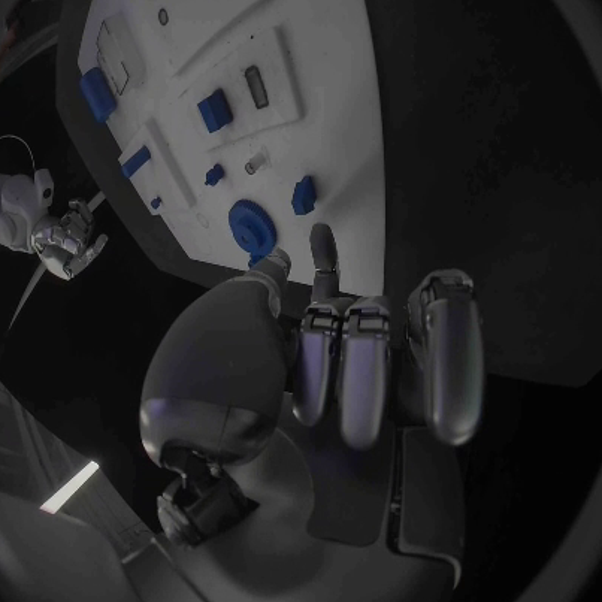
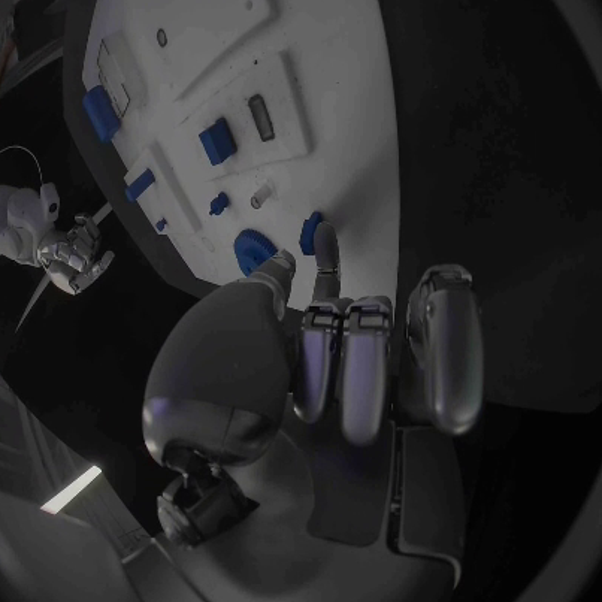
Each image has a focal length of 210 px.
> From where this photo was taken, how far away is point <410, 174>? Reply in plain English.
Approximately 0.101 m.
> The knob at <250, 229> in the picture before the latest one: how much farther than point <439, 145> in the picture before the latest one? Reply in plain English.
Roughly 0.109 m.
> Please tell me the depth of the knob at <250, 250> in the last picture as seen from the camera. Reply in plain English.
Maybe 0.205 m.
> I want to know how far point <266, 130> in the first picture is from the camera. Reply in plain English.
Roughly 0.135 m from the viewpoint.
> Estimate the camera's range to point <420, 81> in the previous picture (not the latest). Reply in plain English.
Maybe 0.076 m.
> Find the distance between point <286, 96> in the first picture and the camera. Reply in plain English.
Estimated at 0.103 m.
